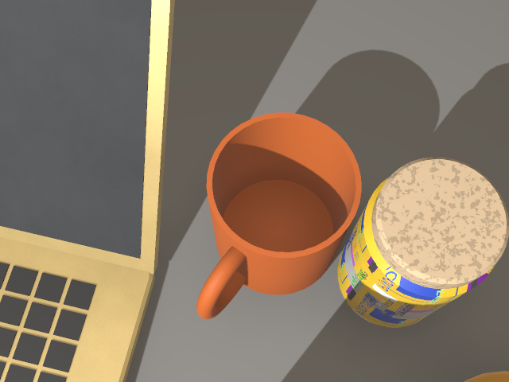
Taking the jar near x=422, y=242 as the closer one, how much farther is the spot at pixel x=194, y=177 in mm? Around 148 millimeters, I think.
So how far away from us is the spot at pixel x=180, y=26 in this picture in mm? Around 487 millimeters.
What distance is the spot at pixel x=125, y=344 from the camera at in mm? About 393 millimeters from the camera.
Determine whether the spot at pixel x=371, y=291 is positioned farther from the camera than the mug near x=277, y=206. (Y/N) N.
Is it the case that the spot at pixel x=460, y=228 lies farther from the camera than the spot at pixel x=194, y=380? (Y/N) N.
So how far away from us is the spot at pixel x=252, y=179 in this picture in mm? Maybe 431 millimeters.
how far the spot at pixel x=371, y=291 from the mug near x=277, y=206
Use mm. Estimated: 106 millimeters.
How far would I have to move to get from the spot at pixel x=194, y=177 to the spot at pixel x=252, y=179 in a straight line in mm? I'd say 43 millimeters.
